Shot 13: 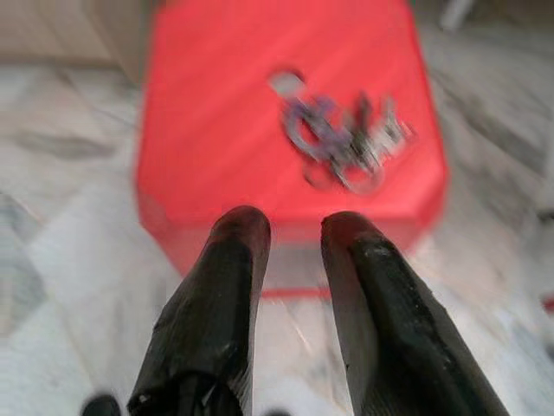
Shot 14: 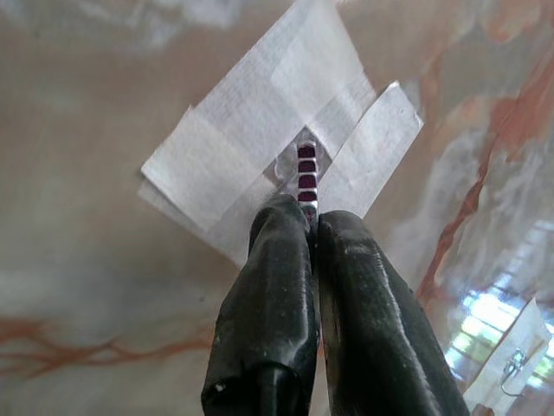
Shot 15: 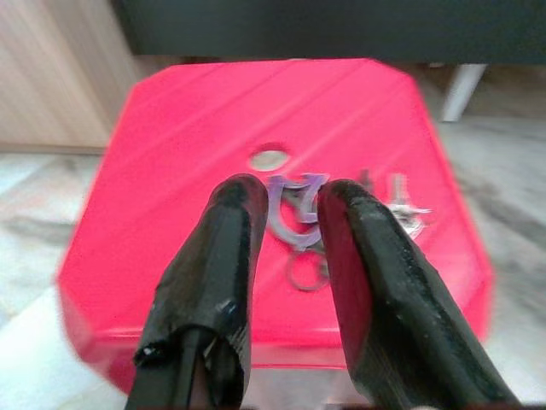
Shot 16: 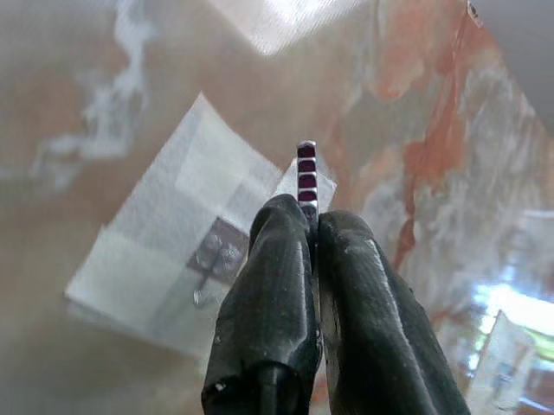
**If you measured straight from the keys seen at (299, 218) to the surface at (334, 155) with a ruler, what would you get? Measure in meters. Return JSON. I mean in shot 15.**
{"answer_m": 0.066}

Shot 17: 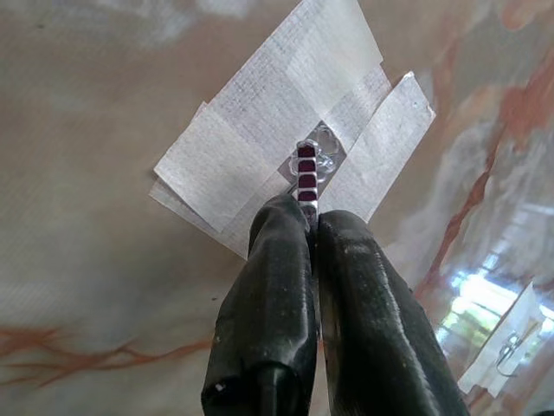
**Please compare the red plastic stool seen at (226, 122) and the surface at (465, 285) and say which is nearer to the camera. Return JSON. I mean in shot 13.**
{"answer": "red plastic stool seen at (226, 122)"}

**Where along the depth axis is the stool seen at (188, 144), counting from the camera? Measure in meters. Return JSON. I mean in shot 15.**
{"answer_m": 0.269}

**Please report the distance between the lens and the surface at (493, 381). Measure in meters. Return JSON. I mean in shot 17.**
{"answer_m": 0.329}

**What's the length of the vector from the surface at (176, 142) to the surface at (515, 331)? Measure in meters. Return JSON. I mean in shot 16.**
{"answer_m": 0.345}

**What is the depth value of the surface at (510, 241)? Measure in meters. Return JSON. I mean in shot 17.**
{"answer_m": 0.251}

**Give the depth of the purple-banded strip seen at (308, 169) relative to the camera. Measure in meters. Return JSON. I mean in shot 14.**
{"answer_m": 0.129}

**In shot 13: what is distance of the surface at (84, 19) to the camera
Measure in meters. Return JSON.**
{"answer_m": 0.693}

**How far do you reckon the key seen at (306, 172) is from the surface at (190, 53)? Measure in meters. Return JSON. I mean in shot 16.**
{"answer_m": 0.064}

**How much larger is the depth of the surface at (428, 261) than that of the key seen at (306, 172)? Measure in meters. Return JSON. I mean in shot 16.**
{"answer_m": 0.120}

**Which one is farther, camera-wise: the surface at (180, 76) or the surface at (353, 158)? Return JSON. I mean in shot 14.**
{"answer": "surface at (353, 158)"}

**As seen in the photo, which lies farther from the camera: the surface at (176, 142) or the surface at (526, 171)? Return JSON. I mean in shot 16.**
{"answer": "surface at (526, 171)"}

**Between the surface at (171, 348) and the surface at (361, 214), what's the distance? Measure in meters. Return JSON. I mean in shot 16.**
{"answer_m": 0.116}

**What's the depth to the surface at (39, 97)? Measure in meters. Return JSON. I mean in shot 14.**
{"answer_m": 0.089}

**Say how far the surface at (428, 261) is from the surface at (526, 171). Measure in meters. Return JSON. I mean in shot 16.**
{"answer_m": 0.138}

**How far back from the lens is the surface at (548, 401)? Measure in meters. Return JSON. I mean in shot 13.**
{"answer_m": 0.605}

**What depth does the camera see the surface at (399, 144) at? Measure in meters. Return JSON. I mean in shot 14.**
{"answer_m": 0.158}

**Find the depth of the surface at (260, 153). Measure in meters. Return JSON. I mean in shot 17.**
{"answer_m": 0.118}

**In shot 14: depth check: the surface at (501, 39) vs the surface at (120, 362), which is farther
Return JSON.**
{"answer": "surface at (501, 39)"}

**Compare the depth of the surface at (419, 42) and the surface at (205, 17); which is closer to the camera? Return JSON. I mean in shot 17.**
{"answer": "surface at (205, 17)"}

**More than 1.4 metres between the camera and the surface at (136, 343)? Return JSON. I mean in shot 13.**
{"answer": false}

